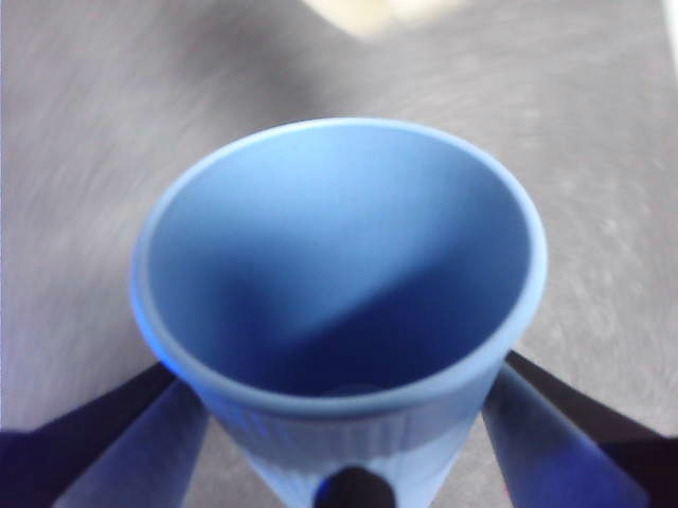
Operator: How far back from the lens is the surface at [281, 189]? A rough figure will do.
Robot: around 4 in
Operator: Which one is more distant from the lens: the surface at [19, 458] or the surface at [94, 327]?
Robot: the surface at [94, 327]
Operator: So how far is the surface at [94, 327] from the surface at [245, 407]? A rough figure will do.
Robot: around 5 in
Operator: Let me know the depth of the surface at [289, 169]. A rough figure will do.
Robot: around 4 in
Operator: What distance separates the surface at [101, 103] from the camera? A rough figure will do.
Robot: around 7 in
Operator: Compute the depth of the surface at [161, 210] in camera coordinates. A rough figure will do.
Robot: around 3 in
